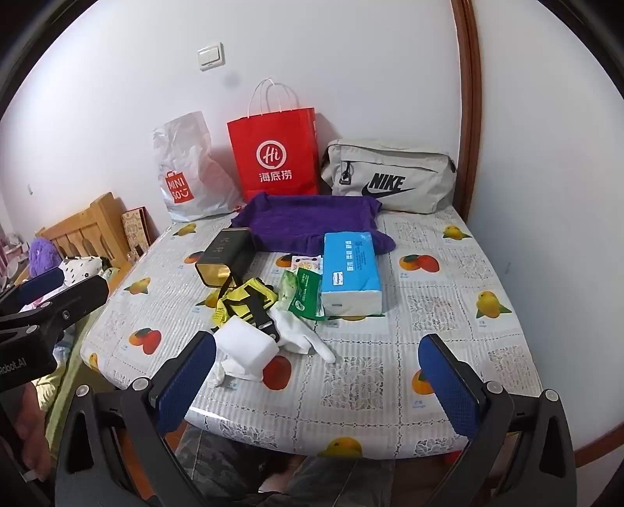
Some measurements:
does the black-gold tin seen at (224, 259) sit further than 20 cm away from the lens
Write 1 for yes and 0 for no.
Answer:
1
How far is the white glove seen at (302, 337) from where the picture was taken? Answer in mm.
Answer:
322 mm
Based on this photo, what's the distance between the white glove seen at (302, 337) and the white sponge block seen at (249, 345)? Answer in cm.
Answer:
7.7 cm
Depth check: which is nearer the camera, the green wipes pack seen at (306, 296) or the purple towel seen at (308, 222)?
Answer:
the green wipes pack
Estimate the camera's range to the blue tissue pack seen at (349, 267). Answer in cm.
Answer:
36.6 cm
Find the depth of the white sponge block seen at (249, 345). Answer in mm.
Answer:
278 mm
